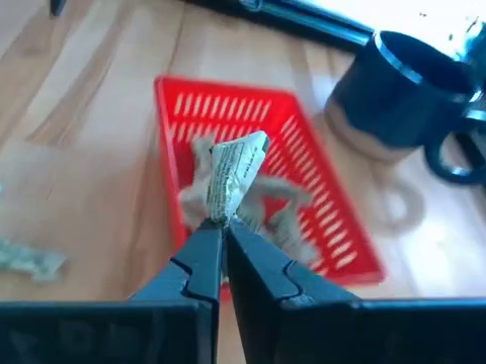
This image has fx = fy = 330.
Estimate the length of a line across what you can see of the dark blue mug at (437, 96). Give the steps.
True size ≈ 9.9 cm
Opposite edges: (407, 154), (457, 61)
Size in the image = √((457 - 407)² + (154 - 61)²) = 106 px
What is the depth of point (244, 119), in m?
0.260
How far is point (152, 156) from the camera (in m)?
0.254
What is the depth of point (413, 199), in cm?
30.7
